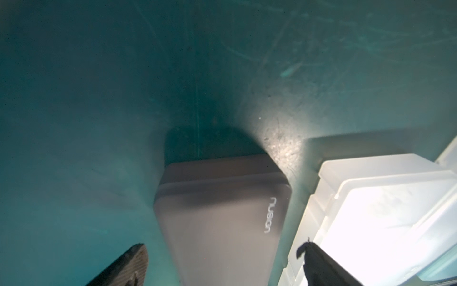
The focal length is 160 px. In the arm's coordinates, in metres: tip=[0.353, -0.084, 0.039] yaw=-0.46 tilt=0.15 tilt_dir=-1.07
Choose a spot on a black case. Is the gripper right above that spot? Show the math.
Black case: at (223, 223)
Spot straight below the gripper: (226, 242)
Gap right in the image ≈ -0.001 m
Gap up in the image ≈ 0.018 m
Image right, in the arm's axes = (cos(yaw), sin(yaw)) = (cos(-0.46), sin(-0.46)) = (0.896, -0.444)
Image up, in the arm's axes = (-sin(yaw), cos(yaw)) = (0.444, 0.896)
Move = gap right · image right + gap up · image up = -0.001 · (0.896, -0.444) + 0.018 · (0.444, 0.896) = (0.007, 0.017) m
Goal = tip + move = (0.353, -0.084) + (0.007, 0.017) = (0.360, -0.067) m
Length of the move = √(0.007² + 0.017²) = 0.018 m
Lined up (within 0.02 m)? 0.018 < 0.02, so yes
